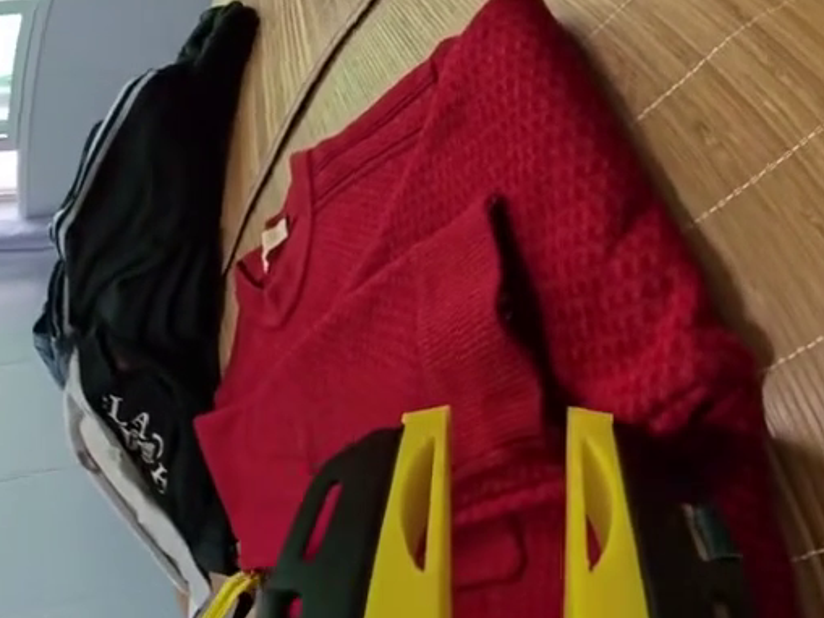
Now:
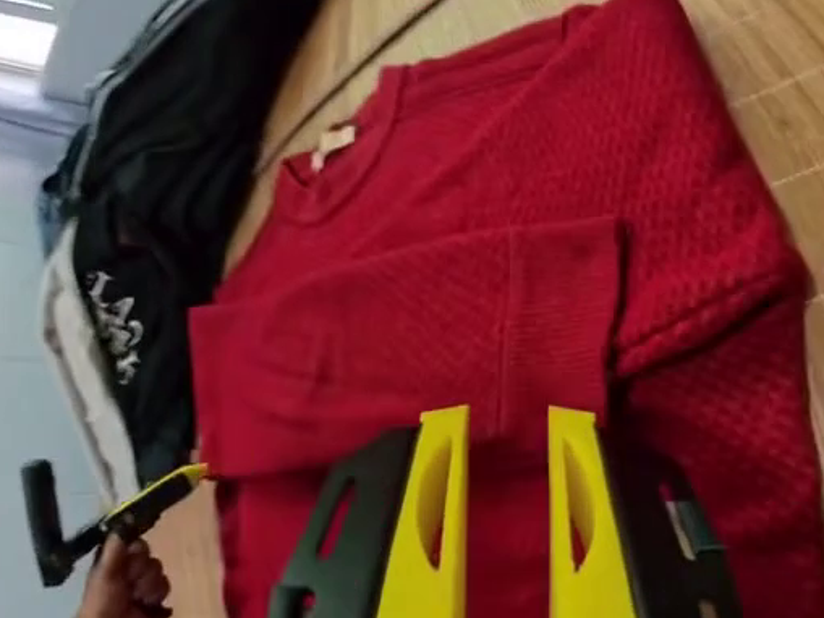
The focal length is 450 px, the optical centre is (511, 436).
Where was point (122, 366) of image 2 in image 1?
[155, 476]
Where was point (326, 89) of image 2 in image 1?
[258, 178]
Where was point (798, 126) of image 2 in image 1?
[720, 127]
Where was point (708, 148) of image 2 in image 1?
[599, 206]
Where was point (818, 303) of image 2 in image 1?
[777, 370]
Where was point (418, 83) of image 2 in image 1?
[322, 168]
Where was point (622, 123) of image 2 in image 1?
[505, 192]
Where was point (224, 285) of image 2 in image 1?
[222, 389]
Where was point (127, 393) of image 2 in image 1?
[167, 500]
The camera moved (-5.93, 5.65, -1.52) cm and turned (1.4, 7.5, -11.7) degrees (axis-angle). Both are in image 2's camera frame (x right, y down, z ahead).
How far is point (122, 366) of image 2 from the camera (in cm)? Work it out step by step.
In image 1: (155, 476)
Lens distortion: too large to triangulate
Estimated depth ≈ 52.5 cm
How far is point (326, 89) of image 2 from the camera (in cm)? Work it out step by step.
In image 1: (258, 178)
Lens distortion: too large to triangulate
Estimated depth ≈ 37.7 cm
